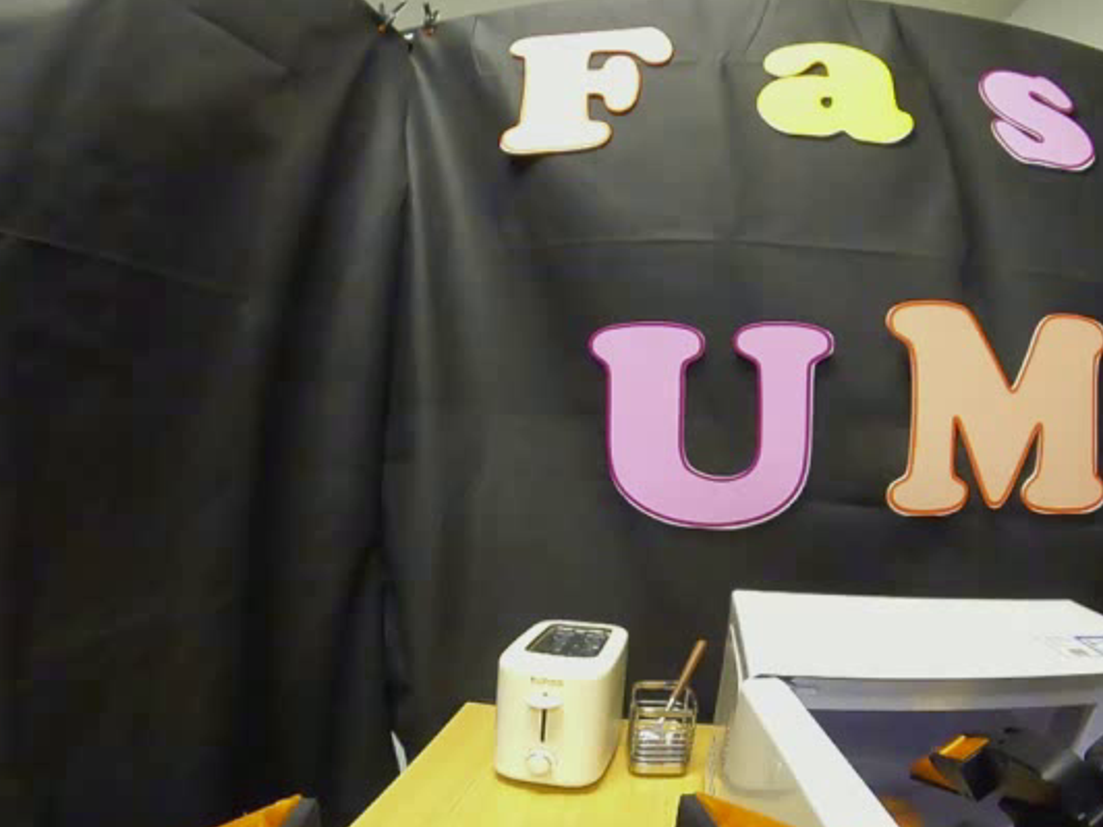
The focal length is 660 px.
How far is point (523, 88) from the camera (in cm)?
83.0
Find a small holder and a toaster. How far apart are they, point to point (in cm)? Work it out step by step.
Small holder: at (658, 722), depth: about 68.1 cm
Toaster: at (567, 660), depth: about 62.2 cm
Offset across the image: about 15.0 cm
Depth offset = 68.1 - 62.2 = 5.9 cm
Straight-line distance = sqrt(offset across the image^2 + depth offset^2) = sqrt(15.0^2 + 5.9^2) = 16.1 cm
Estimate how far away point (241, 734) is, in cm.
65.9
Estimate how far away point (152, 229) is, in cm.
50.7
